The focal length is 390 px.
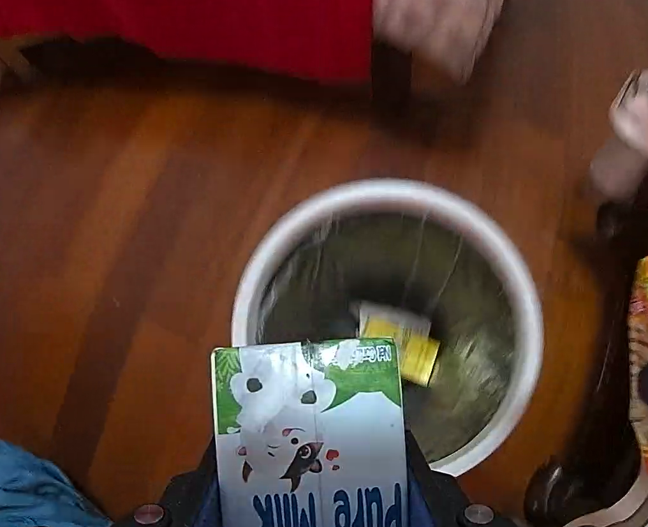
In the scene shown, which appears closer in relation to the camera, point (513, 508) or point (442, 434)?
point (442, 434)

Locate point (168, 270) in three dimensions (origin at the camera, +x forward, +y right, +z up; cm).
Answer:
(62.4, -26.0, -0.5)

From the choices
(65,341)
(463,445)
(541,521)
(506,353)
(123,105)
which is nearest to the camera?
(463,445)

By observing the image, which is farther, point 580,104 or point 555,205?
point 580,104

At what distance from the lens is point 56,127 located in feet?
2.656

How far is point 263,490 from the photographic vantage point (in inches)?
3.32

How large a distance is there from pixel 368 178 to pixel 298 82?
10.50 inches

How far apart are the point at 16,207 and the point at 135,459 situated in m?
0.690

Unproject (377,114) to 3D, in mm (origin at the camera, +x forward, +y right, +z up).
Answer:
(670, 95, 272)

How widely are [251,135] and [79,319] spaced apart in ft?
1.521

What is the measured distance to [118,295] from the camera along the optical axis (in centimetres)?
62.4

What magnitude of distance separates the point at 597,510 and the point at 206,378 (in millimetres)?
575

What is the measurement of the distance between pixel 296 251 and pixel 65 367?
56.0 cm

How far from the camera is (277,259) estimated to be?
32.2 centimetres

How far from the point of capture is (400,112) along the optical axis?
2.187 ft

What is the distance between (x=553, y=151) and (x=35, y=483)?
101.3 centimetres

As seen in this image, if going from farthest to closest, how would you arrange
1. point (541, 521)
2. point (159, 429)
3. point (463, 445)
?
1. point (159, 429)
2. point (541, 521)
3. point (463, 445)

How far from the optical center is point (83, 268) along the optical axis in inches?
25.76

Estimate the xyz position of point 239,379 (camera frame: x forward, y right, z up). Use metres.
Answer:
(0.095, -0.022, -0.029)

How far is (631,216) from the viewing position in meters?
0.500

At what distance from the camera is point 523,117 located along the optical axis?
641 millimetres

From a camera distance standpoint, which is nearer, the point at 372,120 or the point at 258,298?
the point at 258,298

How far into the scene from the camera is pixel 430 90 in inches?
25.82
